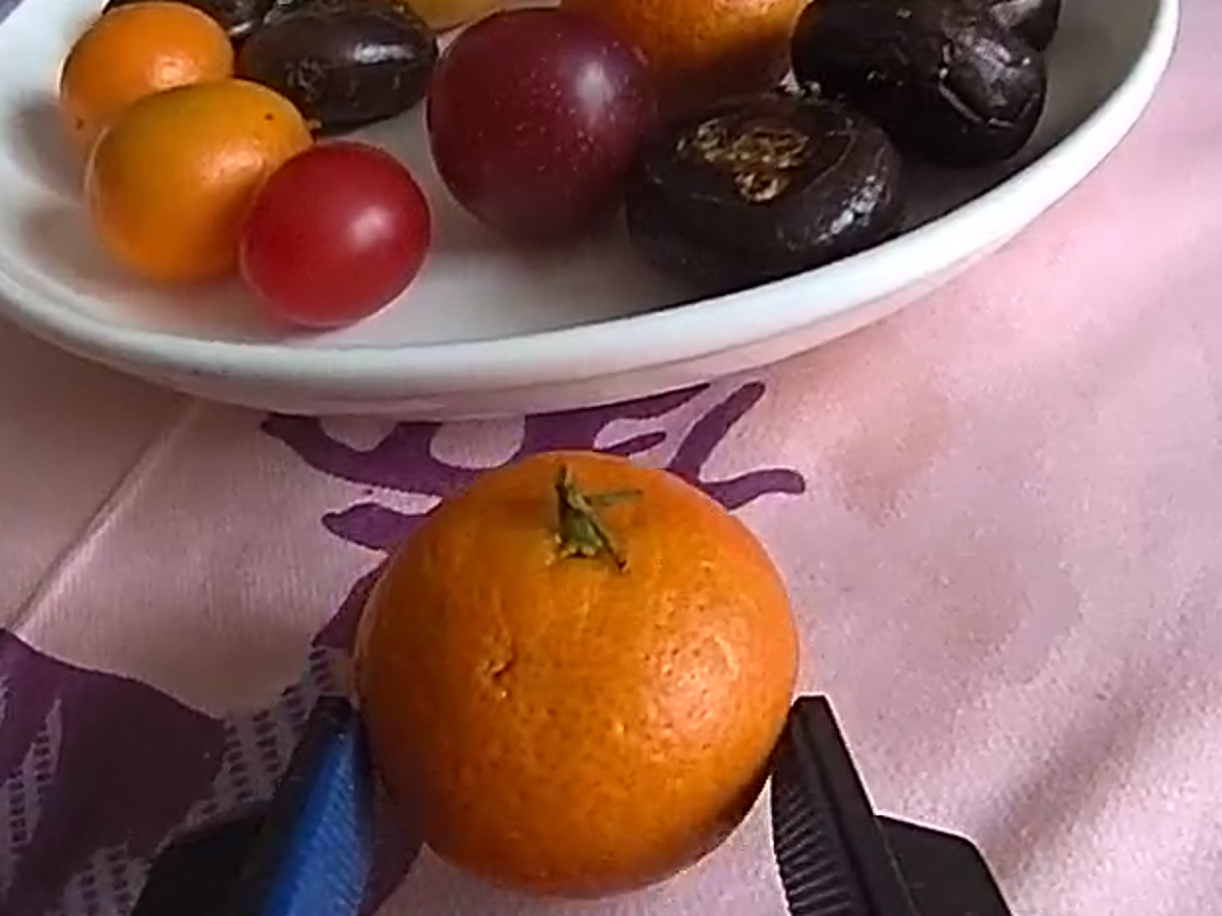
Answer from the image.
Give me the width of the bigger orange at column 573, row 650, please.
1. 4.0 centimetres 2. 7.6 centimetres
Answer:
1.
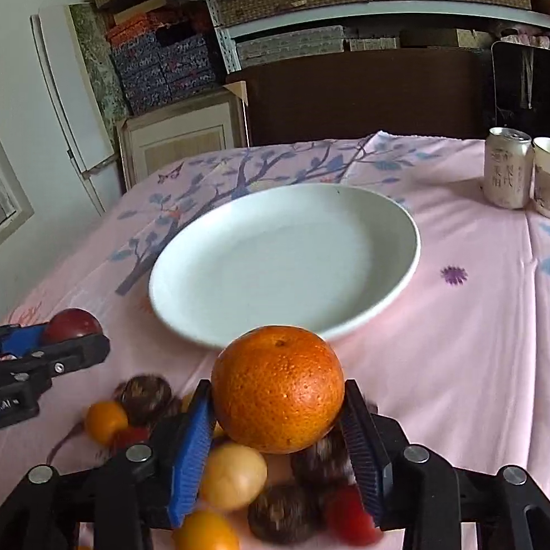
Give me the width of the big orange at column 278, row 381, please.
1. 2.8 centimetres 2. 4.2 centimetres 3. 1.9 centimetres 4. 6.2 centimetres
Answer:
2.
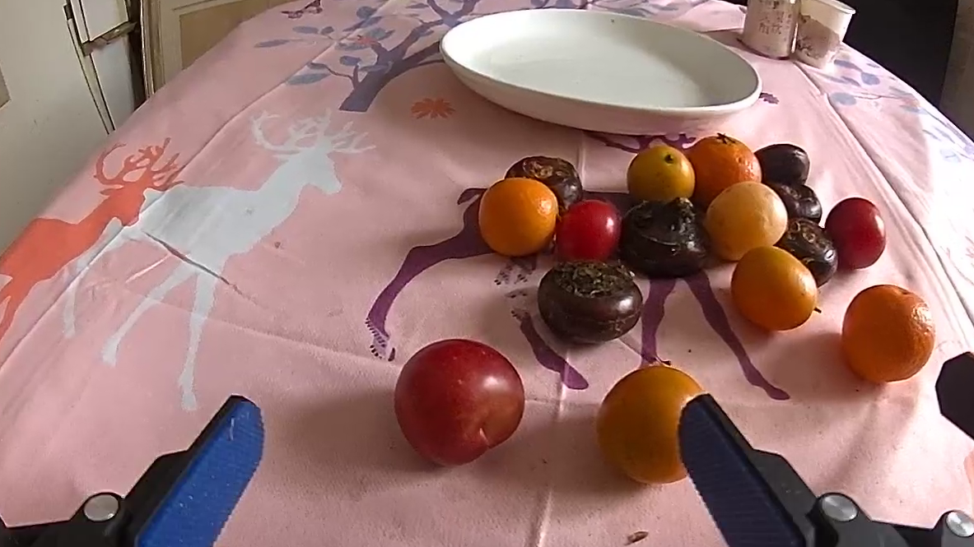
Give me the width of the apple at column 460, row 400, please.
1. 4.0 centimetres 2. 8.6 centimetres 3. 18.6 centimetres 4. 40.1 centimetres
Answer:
1.
